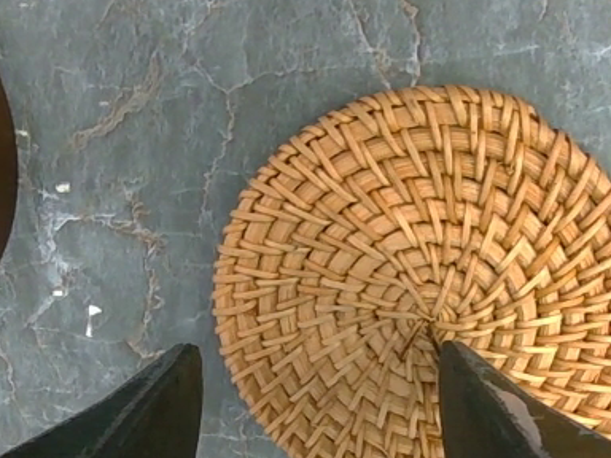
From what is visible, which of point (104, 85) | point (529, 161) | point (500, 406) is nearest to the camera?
point (500, 406)

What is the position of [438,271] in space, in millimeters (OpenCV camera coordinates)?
(29, 9, 147)

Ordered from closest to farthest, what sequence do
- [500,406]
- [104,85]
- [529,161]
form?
[500,406] → [529,161] → [104,85]

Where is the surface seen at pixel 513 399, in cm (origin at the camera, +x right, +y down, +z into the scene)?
(3.2, 2.7, 10.5)

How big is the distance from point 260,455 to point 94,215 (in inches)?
2.87

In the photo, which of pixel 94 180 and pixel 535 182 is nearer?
pixel 535 182

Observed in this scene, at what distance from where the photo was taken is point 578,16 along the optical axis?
0.136 m

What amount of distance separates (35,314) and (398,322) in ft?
0.310

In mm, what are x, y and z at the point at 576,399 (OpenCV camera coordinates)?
(59, 37, 147)

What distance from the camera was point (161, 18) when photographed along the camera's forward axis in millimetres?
155

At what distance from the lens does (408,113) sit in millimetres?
143

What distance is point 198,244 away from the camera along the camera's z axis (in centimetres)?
16.4

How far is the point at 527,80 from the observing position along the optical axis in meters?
0.141

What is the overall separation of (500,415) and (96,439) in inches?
2.25

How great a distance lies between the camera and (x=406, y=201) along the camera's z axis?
0.145 m

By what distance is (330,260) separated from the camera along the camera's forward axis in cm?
15.2

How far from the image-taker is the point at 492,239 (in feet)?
0.468

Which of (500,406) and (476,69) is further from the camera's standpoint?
(476,69)

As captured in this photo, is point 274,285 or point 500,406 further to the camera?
point 274,285

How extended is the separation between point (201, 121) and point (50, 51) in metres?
0.039

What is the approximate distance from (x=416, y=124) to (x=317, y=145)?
0.070 feet

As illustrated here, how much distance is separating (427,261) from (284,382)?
0.045 meters

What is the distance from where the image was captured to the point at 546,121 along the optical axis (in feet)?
0.459
